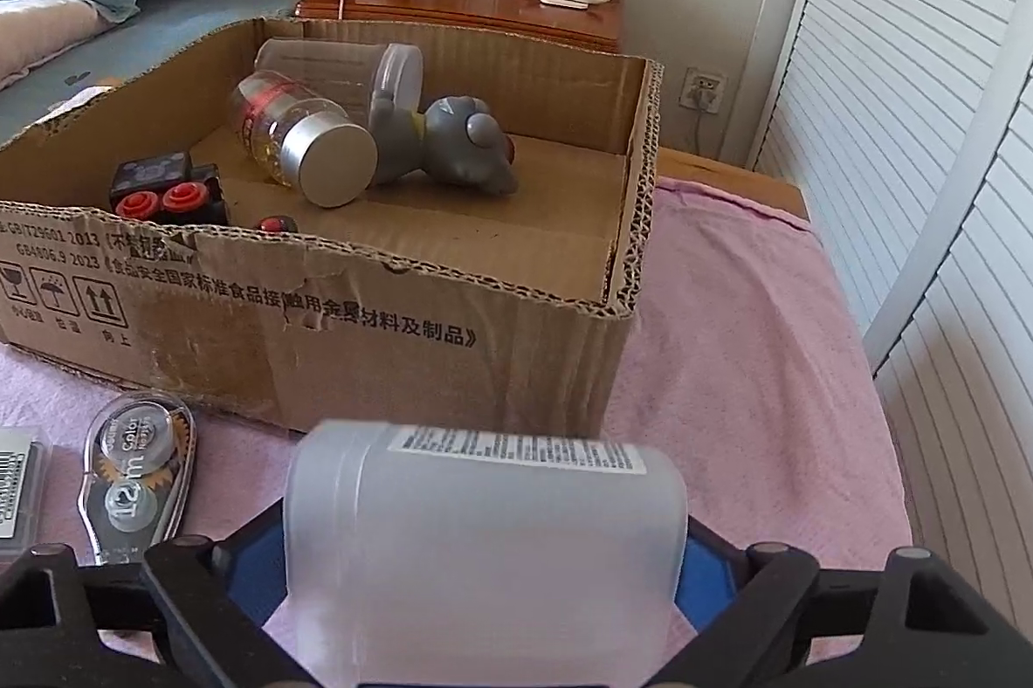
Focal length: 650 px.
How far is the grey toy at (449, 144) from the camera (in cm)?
30.6
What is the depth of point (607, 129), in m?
0.359
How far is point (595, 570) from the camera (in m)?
0.110
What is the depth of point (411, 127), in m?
0.287
